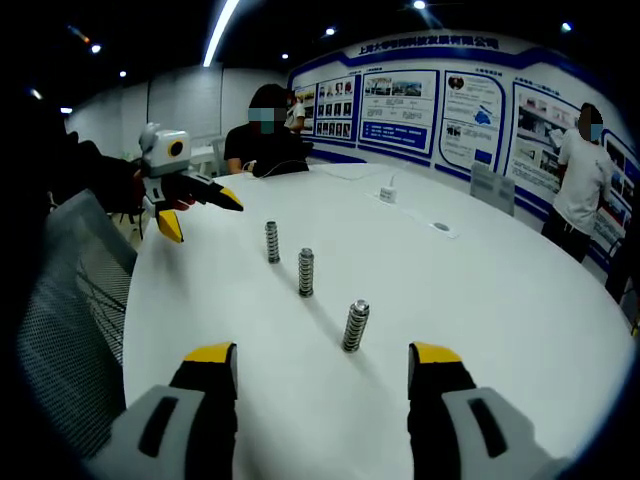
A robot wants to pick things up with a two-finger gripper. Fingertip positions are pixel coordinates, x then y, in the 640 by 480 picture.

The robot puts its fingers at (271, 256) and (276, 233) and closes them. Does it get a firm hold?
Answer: Yes

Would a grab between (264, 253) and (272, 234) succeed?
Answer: Yes

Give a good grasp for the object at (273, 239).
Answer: [[256, 243], [288, 244]]

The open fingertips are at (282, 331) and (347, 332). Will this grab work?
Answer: No

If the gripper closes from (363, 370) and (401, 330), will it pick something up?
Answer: No

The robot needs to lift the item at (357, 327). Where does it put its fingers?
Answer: [[336, 356], [370, 308]]

